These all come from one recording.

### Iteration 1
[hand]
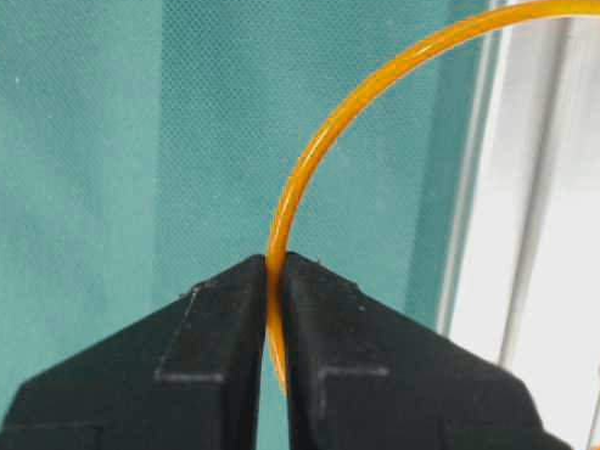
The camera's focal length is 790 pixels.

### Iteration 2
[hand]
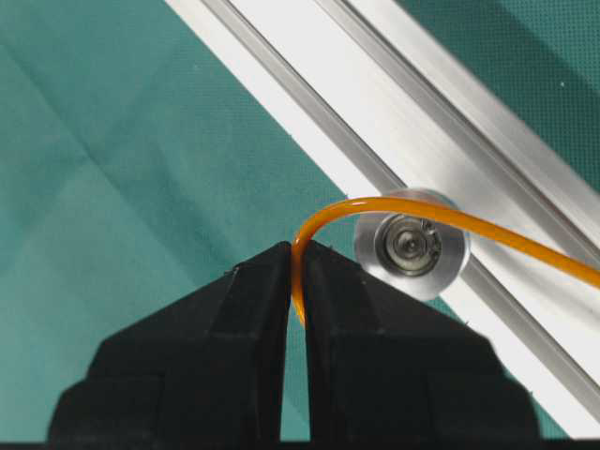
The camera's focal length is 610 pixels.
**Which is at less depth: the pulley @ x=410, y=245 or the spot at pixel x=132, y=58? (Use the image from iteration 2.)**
the pulley @ x=410, y=245

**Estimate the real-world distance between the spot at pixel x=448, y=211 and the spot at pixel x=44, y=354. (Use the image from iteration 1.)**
~14.2cm

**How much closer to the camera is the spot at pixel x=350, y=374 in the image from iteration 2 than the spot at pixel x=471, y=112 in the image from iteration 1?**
15.4cm

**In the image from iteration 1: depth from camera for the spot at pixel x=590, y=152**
~21.0cm

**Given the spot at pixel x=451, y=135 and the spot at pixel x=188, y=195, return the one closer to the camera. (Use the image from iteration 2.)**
the spot at pixel x=451, y=135

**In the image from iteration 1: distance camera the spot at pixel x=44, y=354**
~26.5cm

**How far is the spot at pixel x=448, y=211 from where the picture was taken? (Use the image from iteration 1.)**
~24.2cm

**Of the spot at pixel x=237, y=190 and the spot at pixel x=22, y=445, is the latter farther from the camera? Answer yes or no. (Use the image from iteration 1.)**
no

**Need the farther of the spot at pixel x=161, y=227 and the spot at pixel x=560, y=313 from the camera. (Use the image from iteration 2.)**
the spot at pixel x=161, y=227

